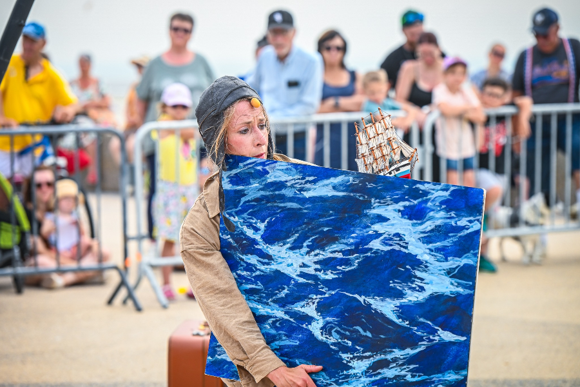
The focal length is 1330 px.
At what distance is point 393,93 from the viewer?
14.0 m

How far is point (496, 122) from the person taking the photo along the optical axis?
13680 millimetres

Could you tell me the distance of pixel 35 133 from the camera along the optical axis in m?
11.0

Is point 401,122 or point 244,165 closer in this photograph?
point 244,165

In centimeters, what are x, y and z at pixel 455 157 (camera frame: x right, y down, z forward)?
(154, -33, 1241)

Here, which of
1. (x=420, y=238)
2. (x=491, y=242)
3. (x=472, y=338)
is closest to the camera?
(x=420, y=238)

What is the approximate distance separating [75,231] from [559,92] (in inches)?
201

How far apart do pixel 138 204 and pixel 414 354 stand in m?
7.44

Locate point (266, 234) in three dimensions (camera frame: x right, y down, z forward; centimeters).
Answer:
(-7, 12, 398)

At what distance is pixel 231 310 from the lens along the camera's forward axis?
396cm

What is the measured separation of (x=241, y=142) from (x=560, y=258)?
9.87 meters

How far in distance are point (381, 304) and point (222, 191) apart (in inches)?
24.3

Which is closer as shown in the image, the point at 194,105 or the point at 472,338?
the point at 472,338

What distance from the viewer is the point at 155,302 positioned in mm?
10922

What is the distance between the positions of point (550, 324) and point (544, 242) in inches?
181

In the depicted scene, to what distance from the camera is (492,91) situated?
13.0 metres

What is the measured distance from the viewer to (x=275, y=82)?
1165cm

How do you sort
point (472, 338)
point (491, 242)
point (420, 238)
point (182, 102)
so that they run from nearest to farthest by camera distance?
point (420, 238) → point (472, 338) → point (182, 102) → point (491, 242)

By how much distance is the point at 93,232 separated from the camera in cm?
1260

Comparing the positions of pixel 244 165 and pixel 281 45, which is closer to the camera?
pixel 244 165

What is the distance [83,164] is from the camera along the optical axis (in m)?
17.5

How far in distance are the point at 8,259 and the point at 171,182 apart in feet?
5.29

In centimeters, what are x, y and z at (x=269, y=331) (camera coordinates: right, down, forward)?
(-6, 41, 399)
